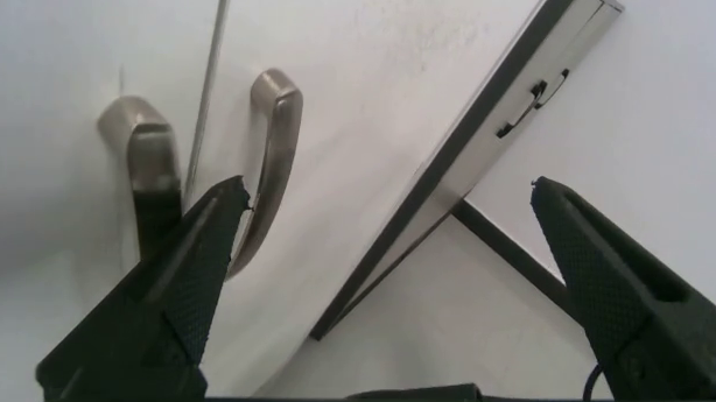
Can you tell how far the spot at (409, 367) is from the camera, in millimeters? I'd estimate 916 mm.
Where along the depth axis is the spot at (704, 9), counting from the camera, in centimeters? It's roughly 87.9 cm from the lens.
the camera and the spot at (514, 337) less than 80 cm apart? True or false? False
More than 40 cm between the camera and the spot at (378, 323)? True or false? True
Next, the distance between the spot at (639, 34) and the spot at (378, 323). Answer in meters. About 0.999 m.
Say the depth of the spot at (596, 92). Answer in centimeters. Close to 105.4 cm.
